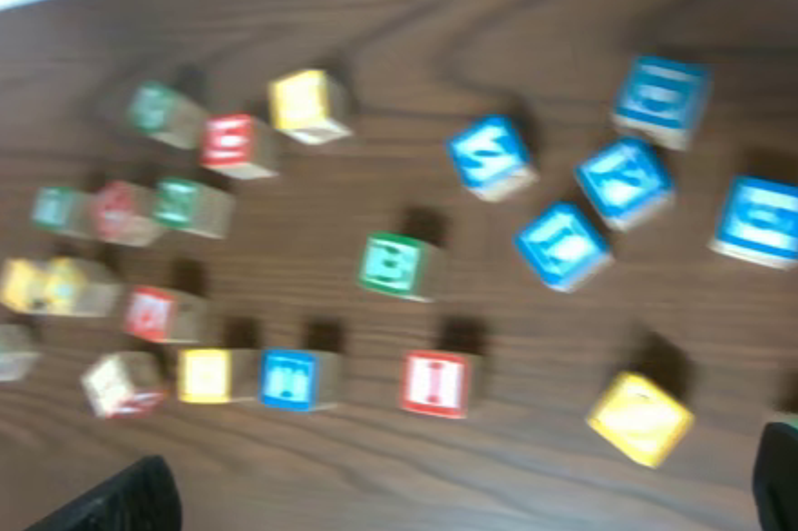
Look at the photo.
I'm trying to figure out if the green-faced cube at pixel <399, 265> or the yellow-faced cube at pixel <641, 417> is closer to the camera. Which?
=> The yellow-faced cube.
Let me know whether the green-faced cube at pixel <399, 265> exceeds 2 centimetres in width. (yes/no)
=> Yes.
